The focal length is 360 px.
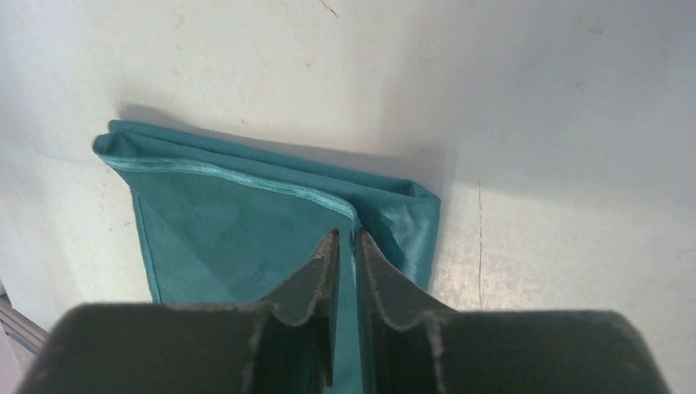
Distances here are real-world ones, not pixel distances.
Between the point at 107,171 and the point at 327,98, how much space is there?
22.6cm

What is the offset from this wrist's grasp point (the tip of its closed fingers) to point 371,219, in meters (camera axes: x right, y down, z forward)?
(0.012, -0.006, 0.024)

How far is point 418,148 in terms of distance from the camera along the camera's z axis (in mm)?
162

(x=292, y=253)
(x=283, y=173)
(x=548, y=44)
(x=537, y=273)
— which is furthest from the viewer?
(x=292, y=253)

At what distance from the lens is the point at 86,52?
0.251 m

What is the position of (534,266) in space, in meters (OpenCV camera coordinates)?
(0.081, 0.031, 0.155)

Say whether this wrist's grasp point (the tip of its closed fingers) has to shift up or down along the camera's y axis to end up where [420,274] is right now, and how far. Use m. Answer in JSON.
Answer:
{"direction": "down", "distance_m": 0.021}

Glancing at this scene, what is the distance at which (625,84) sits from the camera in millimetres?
120

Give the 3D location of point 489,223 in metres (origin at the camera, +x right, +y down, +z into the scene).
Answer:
(0.062, 0.012, 0.158)

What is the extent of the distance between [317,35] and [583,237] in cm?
14.6

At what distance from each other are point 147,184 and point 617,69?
27.0 centimetres

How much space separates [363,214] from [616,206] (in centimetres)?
10.4

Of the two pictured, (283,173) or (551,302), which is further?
(283,173)

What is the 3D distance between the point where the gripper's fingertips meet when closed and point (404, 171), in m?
0.044

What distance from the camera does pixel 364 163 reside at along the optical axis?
0.178m

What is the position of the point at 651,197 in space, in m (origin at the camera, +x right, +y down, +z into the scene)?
(0.109, 0.000, 0.127)

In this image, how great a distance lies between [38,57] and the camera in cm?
28.3

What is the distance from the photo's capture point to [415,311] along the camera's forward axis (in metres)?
0.071

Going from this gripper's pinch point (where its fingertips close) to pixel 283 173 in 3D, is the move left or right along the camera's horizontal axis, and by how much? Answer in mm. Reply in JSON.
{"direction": "left", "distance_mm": 35}

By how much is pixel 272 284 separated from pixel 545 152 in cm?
17.8

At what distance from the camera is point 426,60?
0.147m

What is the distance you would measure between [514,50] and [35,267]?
0.585 m

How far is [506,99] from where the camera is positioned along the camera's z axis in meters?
0.139

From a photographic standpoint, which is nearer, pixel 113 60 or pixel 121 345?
pixel 121 345

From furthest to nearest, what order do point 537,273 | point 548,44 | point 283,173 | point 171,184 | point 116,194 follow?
point 116,194, point 171,184, point 283,173, point 537,273, point 548,44

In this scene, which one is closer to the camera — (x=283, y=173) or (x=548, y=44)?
(x=548, y=44)

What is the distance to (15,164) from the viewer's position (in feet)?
1.222
